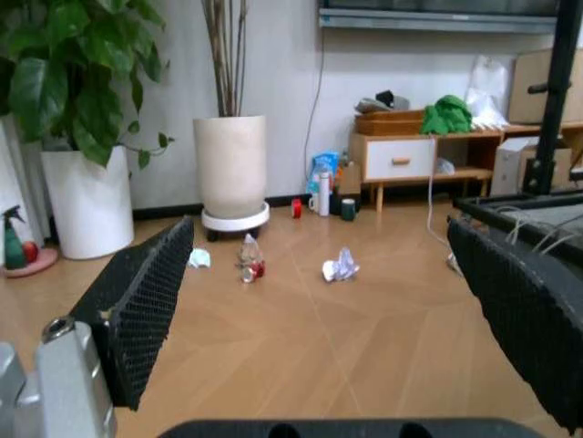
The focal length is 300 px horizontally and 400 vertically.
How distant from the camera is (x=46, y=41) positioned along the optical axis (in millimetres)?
1243

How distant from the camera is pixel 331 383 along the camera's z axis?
807mm

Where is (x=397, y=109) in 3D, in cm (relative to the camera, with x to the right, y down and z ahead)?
(73.4, -55.8, 195.6)

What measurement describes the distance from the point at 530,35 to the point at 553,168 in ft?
3.96

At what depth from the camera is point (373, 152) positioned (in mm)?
1921

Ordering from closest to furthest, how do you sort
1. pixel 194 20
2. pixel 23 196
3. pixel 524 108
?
pixel 23 196
pixel 194 20
pixel 524 108

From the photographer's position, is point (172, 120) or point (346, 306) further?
point (172, 120)

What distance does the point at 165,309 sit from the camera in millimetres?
94

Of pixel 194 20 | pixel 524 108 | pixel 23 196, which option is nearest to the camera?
pixel 23 196

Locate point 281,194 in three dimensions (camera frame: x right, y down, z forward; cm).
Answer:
(-5.3, -14.7, 219.5)

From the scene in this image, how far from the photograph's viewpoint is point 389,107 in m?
1.97

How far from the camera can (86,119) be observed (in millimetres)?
1338

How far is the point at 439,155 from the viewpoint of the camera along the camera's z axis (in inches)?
91.52

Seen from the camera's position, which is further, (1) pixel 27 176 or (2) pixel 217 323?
(1) pixel 27 176

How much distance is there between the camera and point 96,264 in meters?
1.47

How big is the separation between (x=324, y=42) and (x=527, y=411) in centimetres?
188.0

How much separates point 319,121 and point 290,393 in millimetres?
1632

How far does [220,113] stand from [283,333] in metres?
1.07

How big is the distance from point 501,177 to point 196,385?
2.14m

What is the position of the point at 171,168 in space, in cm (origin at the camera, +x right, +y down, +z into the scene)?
(-80.0, -27.1, 200.9)

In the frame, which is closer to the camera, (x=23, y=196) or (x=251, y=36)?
(x=23, y=196)

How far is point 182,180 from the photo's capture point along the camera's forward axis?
2.04m

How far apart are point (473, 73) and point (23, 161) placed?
3017 millimetres
